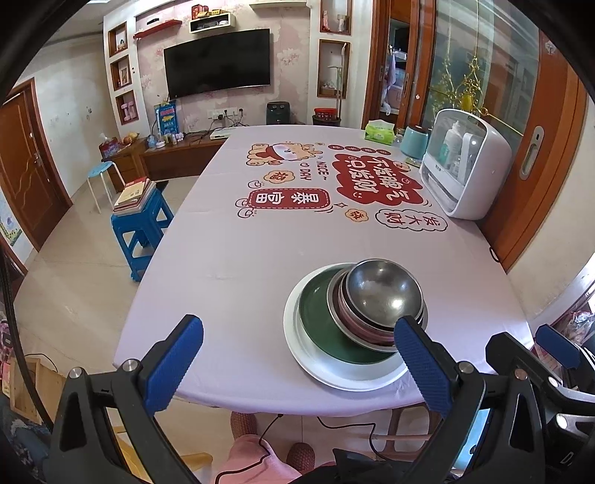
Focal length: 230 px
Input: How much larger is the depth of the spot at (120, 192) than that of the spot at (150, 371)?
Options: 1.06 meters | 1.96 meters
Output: 1.96 meters
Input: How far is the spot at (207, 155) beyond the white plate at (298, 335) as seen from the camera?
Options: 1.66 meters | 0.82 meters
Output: 1.66 meters
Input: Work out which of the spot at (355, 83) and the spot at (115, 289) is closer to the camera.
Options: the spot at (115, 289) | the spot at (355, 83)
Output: the spot at (115, 289)
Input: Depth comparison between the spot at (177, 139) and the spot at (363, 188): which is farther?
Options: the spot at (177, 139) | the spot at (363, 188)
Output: the spot at (177, 139)
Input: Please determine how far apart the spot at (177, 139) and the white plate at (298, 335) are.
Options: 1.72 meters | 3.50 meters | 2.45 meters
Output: 2.45 meters
